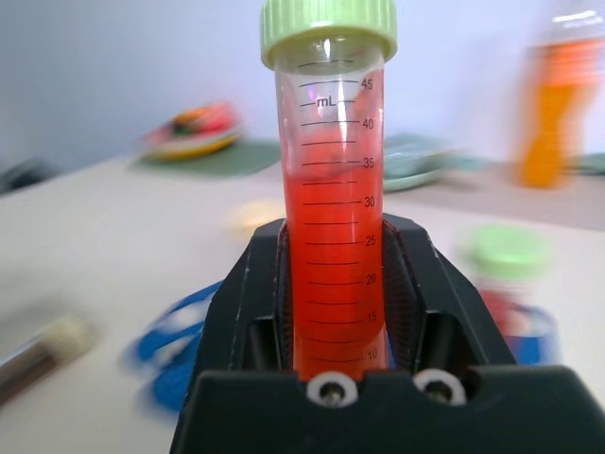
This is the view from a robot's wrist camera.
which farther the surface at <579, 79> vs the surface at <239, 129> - The surface at <239, 129>.
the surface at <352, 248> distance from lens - 88 millimeters.
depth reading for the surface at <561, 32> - 411 millimeters.
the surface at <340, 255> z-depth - 88 millimeters.
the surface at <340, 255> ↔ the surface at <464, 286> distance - 29 millimeters.
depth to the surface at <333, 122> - 82 millimeters.
